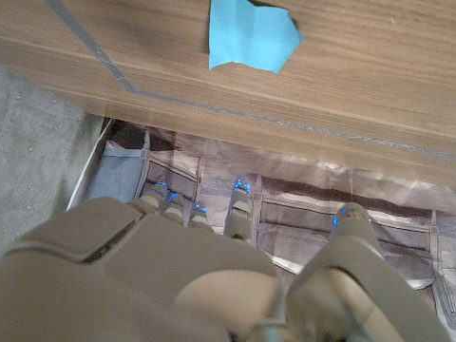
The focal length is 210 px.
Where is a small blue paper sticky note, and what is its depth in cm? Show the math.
Pixel: (256, 37)
Endpoints: (209, 32), (301, 39)
Span in pixels = sqrt((301 - 209)**2 + (39 - 32)**2) = 92 px
Actual span ~ 7.5 cm
Distance = focal length * actual span / span in pixels = 210 * 7.5 / 92 = 17.1 cm
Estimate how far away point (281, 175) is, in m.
0.602
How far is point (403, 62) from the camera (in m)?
0.176
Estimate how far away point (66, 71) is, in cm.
34.0
